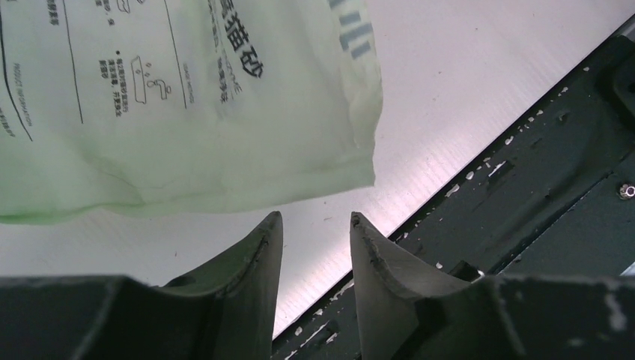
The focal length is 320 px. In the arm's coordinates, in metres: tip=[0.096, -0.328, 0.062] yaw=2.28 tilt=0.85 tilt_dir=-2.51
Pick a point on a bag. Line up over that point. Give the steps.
Bag: pixel (188, 105)
Going straight down, the gripper lands at: (309, 206)
Gap right in the image ~ -0.067 m
Gap up in the image ~ 0.059 m
Image right, in the arm's axes = (cos(yaw), sin(yaw)) = (cos(2.28), sin(2.28)) = (-0.651, 0.759)
Image up, in the arm's axes = (-sin(yaw), cos(yaw)) = (-0.759, -0.651)
Move = gap right * image right + gap up * image up = -0.067 * (-0.651, 0.759) + 0.059 * (-0.759, -0.651) = (-0.001, -0.089) m
Target = tip + move = (0.096, -0.328) + (-0.001, -0.089) = (0.095, -0.417) m
Length of the move = sqrt((-0.001)**2 + (-0.089)**2) = 0.089 m
Lined up before moving (within 0.02 m)? 0.089 >= 0.02, so no
